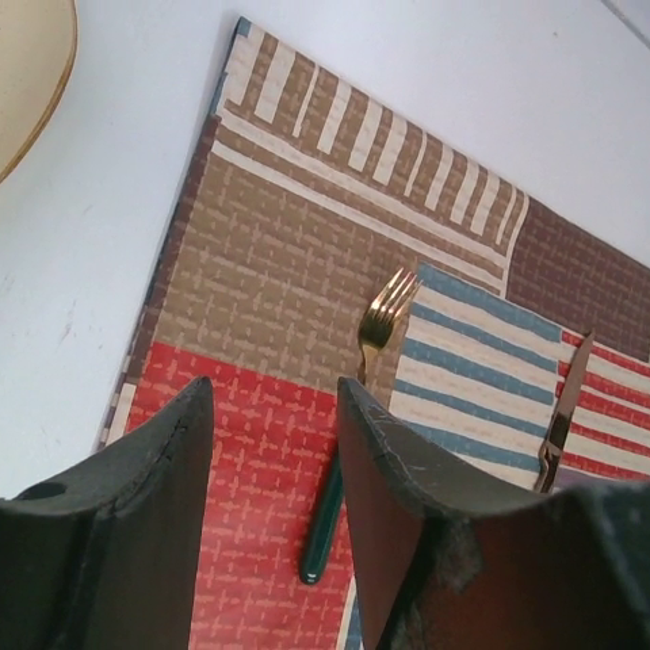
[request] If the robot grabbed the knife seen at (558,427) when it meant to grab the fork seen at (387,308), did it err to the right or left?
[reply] right
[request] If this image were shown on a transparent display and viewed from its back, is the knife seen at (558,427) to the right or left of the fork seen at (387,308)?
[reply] left
